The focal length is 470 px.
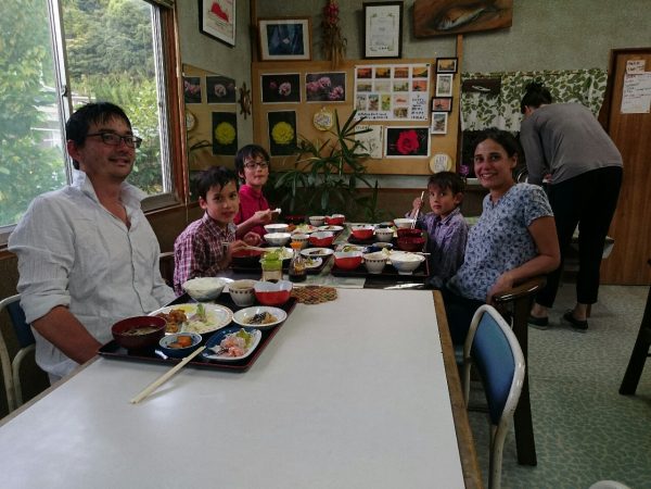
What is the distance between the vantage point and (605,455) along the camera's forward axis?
1.76 meters

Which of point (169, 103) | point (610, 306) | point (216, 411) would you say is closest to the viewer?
point (216, 411)

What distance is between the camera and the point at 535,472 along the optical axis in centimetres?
167

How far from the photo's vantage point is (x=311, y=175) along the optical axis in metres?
3.71

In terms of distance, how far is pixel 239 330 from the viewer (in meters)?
1.11

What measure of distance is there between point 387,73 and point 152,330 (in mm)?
3376

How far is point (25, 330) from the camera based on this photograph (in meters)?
1.29

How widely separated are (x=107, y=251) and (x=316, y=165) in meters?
2.44

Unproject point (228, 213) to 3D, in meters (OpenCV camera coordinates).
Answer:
(-0.40, -0.13, 1.93)

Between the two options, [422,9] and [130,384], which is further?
[422,9]

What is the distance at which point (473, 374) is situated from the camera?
2.12 meters

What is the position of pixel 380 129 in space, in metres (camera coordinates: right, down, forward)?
(0.47, -0.98, 3.99)

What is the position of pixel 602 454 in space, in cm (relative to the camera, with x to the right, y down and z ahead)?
(105, 79, 177)

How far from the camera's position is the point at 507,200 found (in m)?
1.77

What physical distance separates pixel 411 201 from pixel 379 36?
1.39 m

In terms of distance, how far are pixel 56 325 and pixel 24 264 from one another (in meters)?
0.19

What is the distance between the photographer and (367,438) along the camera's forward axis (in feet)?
2.47

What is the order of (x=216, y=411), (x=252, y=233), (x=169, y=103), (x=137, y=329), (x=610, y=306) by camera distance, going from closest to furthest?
1. (x=216, y=411)
2. (x=137, y=329)
3. (x=252, y=233)
4. (x=169, y=103)
5. (x=610, y=306)

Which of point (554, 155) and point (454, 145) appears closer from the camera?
point (554, 155)

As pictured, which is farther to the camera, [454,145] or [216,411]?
[454,145]

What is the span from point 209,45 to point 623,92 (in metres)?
3.16

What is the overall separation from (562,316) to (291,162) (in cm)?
246

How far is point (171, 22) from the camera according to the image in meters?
2.72
